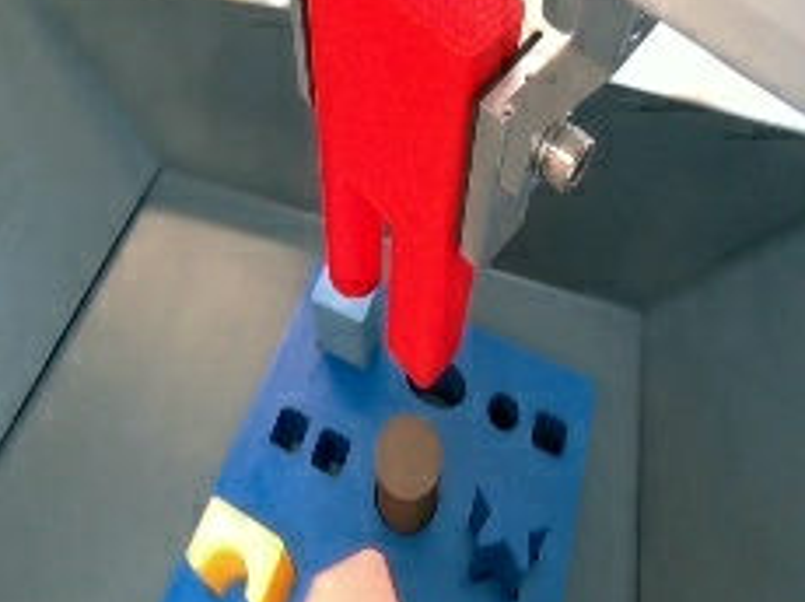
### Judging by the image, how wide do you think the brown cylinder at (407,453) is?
0.037 m

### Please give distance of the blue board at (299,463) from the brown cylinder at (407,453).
0.090 m

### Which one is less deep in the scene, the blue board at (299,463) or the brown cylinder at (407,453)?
The brown cylinder

